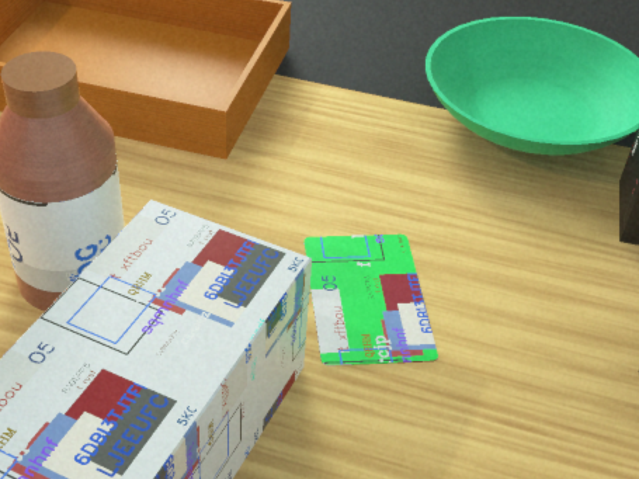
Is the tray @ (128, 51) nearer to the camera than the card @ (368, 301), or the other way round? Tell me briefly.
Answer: The card sits closer.
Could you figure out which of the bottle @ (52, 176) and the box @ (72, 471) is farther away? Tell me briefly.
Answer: That would be the bottle.
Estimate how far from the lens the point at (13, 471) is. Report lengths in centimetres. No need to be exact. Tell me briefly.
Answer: It's about 30 cm away.
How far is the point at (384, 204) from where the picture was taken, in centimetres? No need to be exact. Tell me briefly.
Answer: Around 51 cm.
